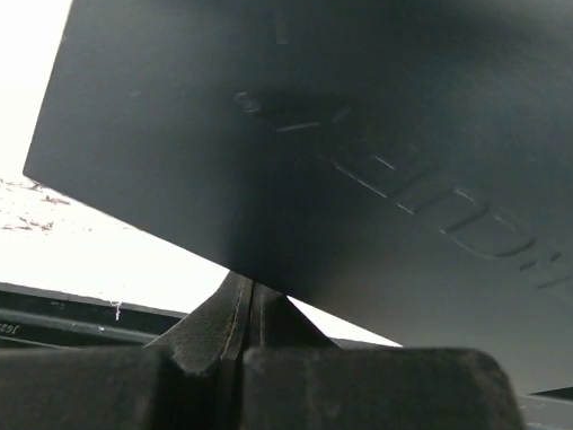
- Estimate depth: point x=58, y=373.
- about 3.2 cm
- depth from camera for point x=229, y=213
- about 9.0 cm
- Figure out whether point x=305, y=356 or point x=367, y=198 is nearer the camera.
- point x=305, y=356
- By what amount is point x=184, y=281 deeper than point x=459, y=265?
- about 7.6 cm
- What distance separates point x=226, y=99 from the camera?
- about 6.9 cm
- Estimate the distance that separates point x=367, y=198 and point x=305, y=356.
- about 5.2 cm
